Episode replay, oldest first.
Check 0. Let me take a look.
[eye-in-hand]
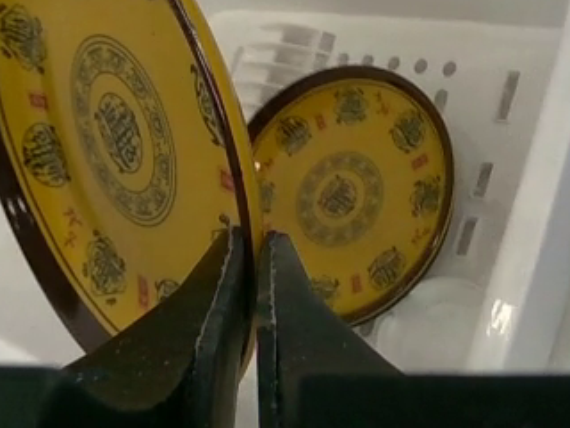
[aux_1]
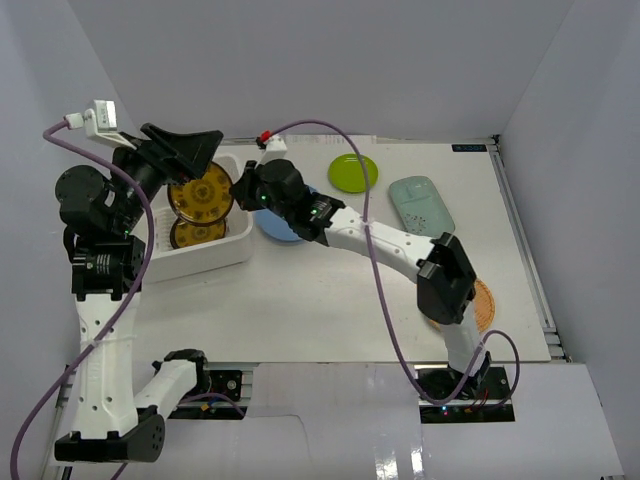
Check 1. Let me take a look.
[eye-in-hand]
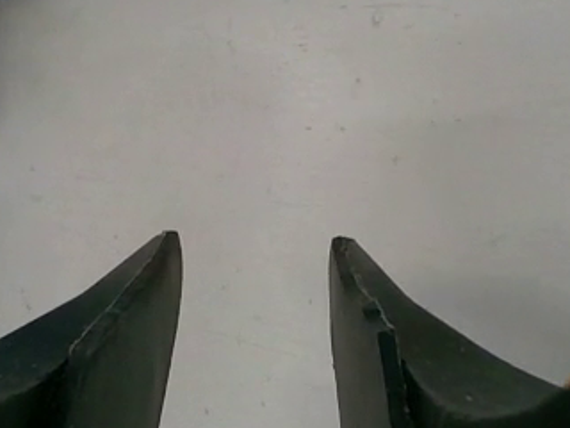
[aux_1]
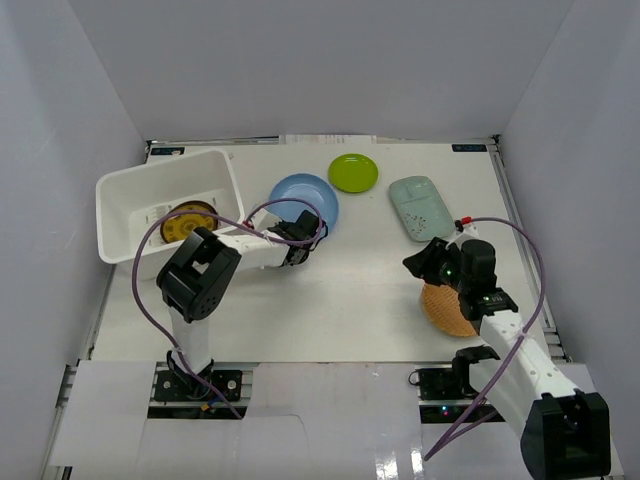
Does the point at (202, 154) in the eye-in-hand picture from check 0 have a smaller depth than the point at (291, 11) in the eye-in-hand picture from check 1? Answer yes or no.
yes
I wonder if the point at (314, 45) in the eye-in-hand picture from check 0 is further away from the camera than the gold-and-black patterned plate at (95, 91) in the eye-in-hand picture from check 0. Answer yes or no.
yes
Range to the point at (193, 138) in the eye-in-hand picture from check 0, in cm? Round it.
about 17 centimetres
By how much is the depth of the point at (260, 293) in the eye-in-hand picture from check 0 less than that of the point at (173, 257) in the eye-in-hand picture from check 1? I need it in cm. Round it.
3 centimetres
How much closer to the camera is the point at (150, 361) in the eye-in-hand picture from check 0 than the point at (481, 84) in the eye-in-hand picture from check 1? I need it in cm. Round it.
13 centimetres
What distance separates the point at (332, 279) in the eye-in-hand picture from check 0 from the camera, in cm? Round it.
about 37 centimetres
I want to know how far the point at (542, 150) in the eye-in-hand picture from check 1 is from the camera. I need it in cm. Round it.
about 20 centimetres
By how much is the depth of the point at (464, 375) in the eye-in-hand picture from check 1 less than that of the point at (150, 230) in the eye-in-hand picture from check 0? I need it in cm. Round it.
12 centimetres
